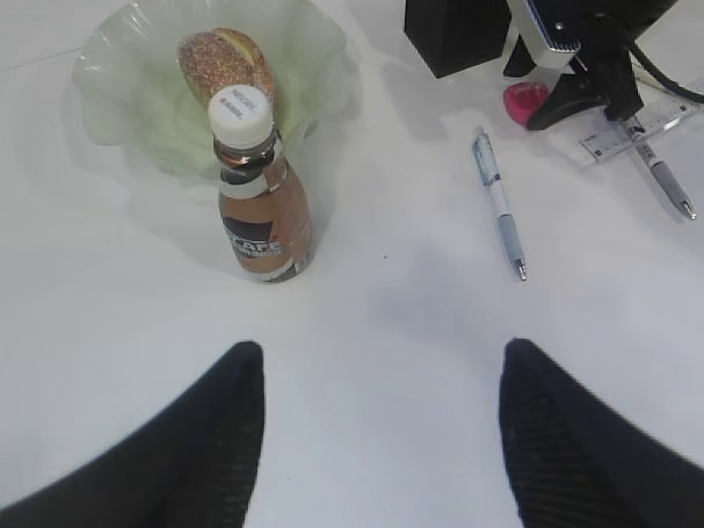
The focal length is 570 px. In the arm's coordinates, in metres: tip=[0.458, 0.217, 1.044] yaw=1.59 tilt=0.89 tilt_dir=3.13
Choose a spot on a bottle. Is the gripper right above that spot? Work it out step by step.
Bottle: pixel (263, 209)
Spot straight below the gripper: (357, 501)
Error right in the picture ≈ -0.062 m
Error up in the picture ≈ 0.151 m
Picture right, in the arm's axes = (cos(yaw), sin(yaw)) = (cos(1.59), sin(1.59)) = (-0.019, 1.000)
Picture up, in the arm's axes = (-sin(yaw), cos(yaw)) = (-1.000, -0.019)
Move = error right × picture right + error up × picture up = -0.062 × (-0.019, 1.000) + 0.151 × (-1.000, -0.019) = (-0.150, -0.065) m
New position = tip + move = (0.458, 0.217) + (-0.150, -0.065) = (0.308, 0.152) m
Distance to move = √((-0.150)² + (-0.065)²) = 0.163 m
Lined up (within 0.02 m)? 0.163 ≥ 0.02, so no
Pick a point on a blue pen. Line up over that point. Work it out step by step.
Blue pen: pixel (483, 153)
Spot straight below the gripper: (357, 501)
Error right in the picture ≈ 0.100 m
Error up in the picture ≈ 0.264 m
Picture right, in the arm's axes = (cos(yaw), sin(yaw)) = (cos(1.59), sin(1.59)) = (-0.019, 1.000)
Picture up, in the arm's axes = (-sin(yaw), cos(yaw)) = (-1.000, -0.019)
Move = error right × picture right + error up × picture up = 0.100 × (-0.019, 1.000) + 0.264 × (-1.000, -0.019) = (-0.266, 0.095) m
New position = tip + move = (0.458, 0.217) + (-0.266, 0.095) = (0.192, 0.312) m
Distance to move = √((-0.266)² + 0.095²) = 0.282 m
Lined up already (within 0.02 m)? 0.282 ≥ 0.02, so no
